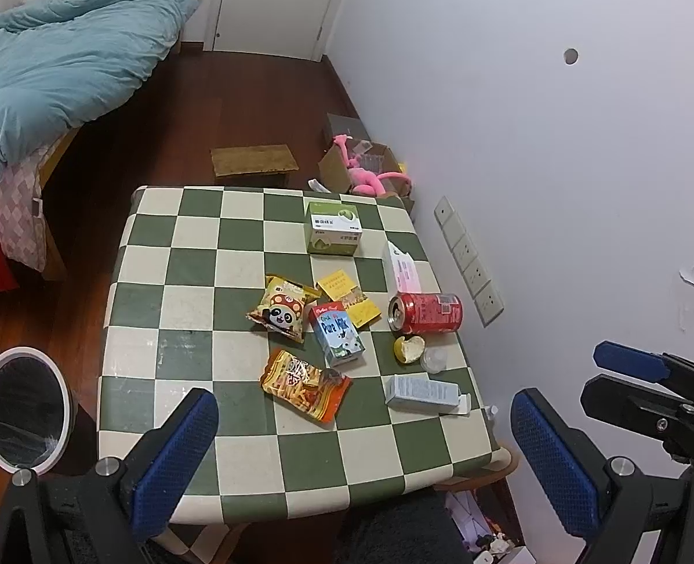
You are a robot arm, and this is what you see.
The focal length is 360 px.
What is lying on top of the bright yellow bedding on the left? The bedding on the left is not bright yellow; it is light blue.
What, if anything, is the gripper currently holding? The gripper is not holding anything.
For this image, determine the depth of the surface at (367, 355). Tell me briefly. Roughly 20.5 inches from the viewpoint.
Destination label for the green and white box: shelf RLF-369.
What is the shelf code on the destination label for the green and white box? Shelf RLF-369.
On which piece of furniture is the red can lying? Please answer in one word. Table
